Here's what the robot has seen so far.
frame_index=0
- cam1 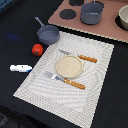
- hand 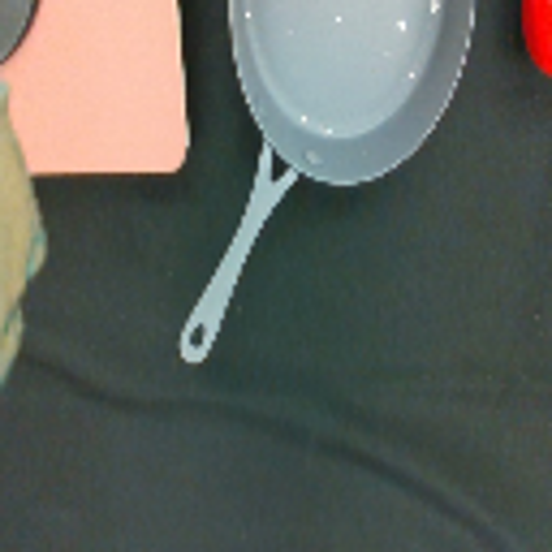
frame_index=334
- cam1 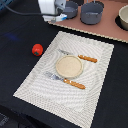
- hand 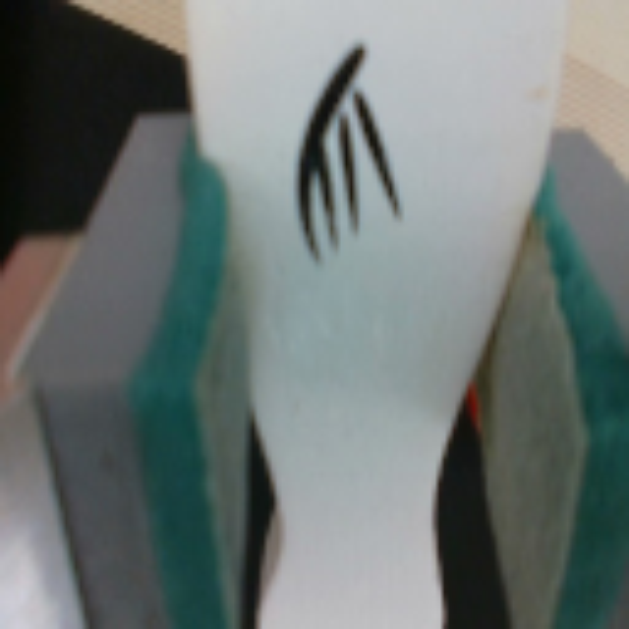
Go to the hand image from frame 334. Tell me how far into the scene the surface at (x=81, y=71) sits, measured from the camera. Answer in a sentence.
The distance between the lens and the surface at (x=81, y=71) is 8.5 in.
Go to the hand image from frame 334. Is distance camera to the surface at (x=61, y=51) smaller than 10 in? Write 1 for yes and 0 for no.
1
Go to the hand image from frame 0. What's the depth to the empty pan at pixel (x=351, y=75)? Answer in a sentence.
From the lens, the empty pan at pixel (x=351, y=75) is about 11.8 in away.
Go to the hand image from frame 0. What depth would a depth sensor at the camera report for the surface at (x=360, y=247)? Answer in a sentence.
Looking through the camera, the surface at (x=360, y=247) is about 12.7 in away.
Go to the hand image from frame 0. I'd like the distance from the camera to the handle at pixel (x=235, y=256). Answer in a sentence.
The camera sees the handle at pixel (x=235, y=256) at a depth of 11.0 in.
